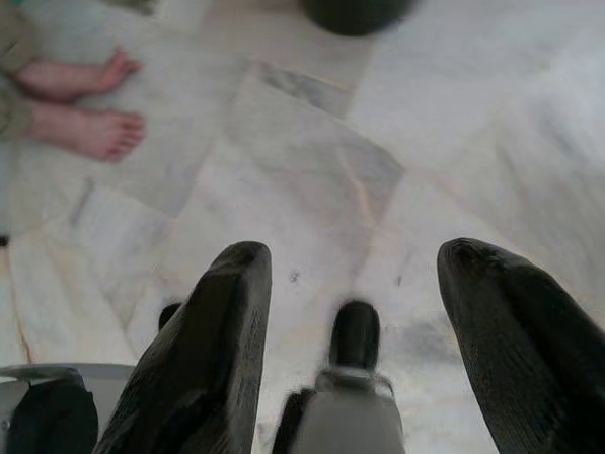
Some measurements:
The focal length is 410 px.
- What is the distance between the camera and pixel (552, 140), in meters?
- Maybe 0.660 m.
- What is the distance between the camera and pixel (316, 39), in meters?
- I'd estimate 0.747 m.
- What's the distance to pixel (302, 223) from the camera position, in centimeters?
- Looks like 70.1 cm.
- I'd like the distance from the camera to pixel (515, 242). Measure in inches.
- That's 25.8 in.
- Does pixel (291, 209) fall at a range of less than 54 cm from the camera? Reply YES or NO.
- NO.
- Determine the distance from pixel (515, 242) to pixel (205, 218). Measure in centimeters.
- It's about 52.4 cm.
